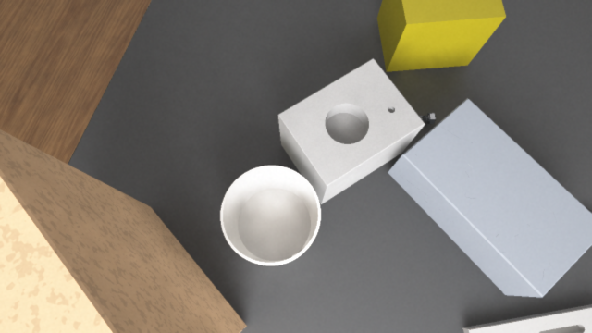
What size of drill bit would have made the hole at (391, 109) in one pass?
0.4 cm
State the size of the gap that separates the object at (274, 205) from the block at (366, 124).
0.6 cm
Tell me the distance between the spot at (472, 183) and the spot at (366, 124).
7.4 cm
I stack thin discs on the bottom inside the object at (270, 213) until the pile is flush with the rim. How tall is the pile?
4.2 cm
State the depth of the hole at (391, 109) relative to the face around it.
0.4 cm
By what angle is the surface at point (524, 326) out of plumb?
90°
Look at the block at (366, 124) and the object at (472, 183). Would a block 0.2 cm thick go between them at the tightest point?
yep
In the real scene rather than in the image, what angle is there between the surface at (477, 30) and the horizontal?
90°
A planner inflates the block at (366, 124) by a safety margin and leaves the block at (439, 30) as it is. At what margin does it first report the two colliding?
3.1 cm
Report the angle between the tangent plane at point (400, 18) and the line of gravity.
1°
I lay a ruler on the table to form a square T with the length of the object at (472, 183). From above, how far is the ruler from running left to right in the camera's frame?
40°
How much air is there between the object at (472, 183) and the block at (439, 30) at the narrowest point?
4.6 cm
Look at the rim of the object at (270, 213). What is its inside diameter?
5.7 cm
